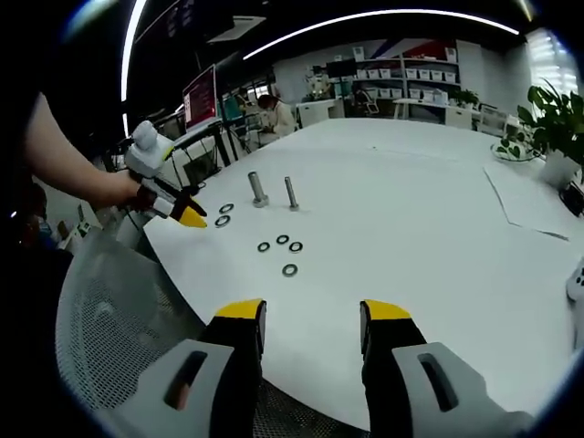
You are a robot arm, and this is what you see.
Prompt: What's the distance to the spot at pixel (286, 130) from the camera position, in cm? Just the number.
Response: 220.5

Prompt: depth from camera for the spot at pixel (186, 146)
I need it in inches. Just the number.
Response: 24.2

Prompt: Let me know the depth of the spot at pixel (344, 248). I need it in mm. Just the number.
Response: 240

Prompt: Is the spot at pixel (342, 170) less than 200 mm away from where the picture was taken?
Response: no

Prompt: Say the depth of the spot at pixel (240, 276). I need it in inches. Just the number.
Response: 9.2

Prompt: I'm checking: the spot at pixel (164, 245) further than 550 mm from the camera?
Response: no

